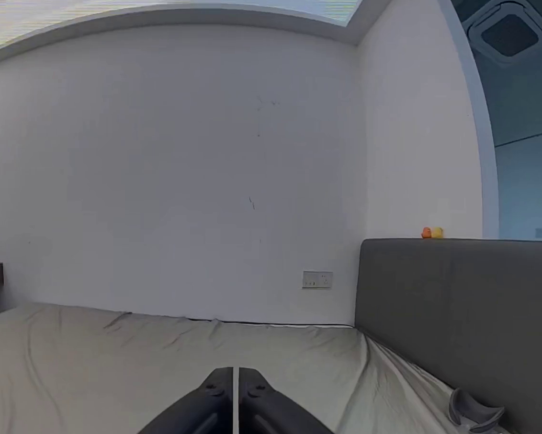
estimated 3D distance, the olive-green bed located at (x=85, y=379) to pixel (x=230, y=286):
0.9 m
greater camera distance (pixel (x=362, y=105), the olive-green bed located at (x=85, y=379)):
pixel (x=362, y=105)
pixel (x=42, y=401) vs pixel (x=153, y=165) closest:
pixel (x=42, y=401)
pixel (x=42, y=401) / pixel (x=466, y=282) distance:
1.3 m
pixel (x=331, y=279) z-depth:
1.5 m
